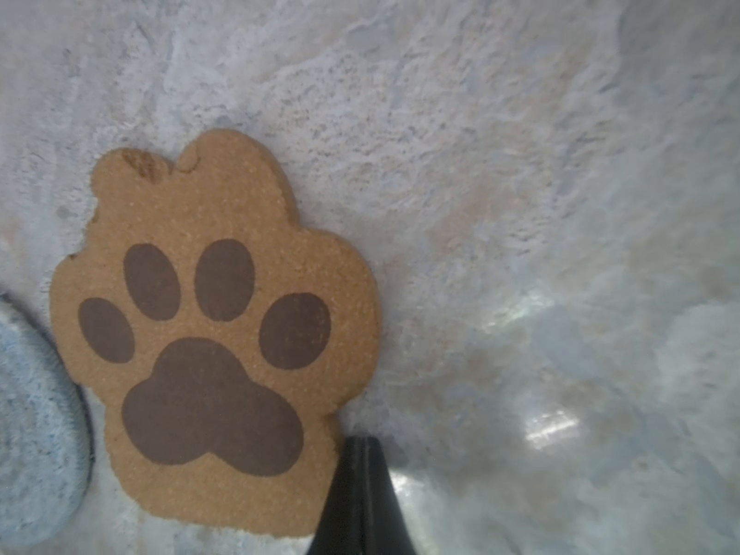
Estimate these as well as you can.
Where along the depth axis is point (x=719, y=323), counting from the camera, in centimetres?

About 7.5 centimetres

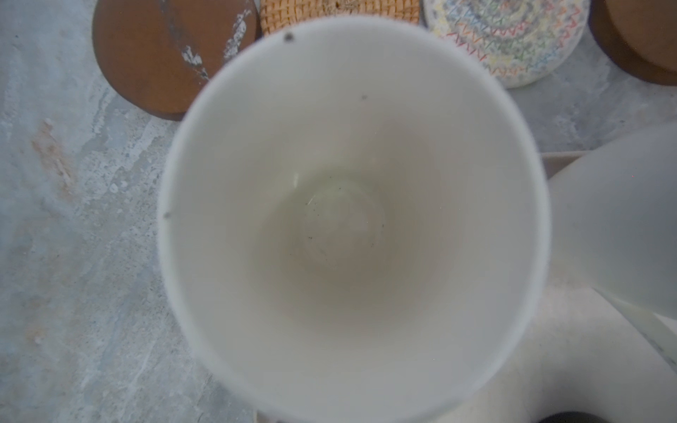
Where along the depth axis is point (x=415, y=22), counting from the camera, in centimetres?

About 15.7 centimetres

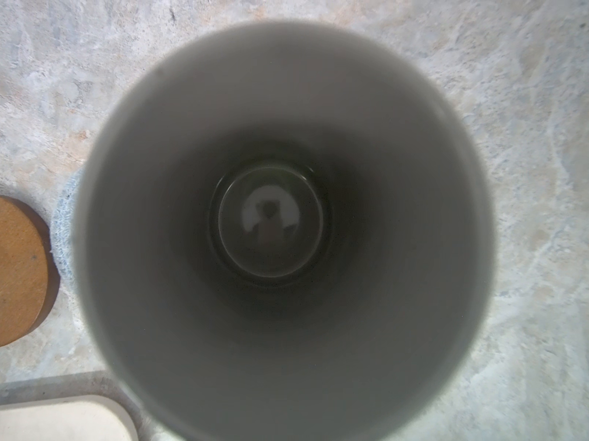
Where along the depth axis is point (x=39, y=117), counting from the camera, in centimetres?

About 15.9 centimetres

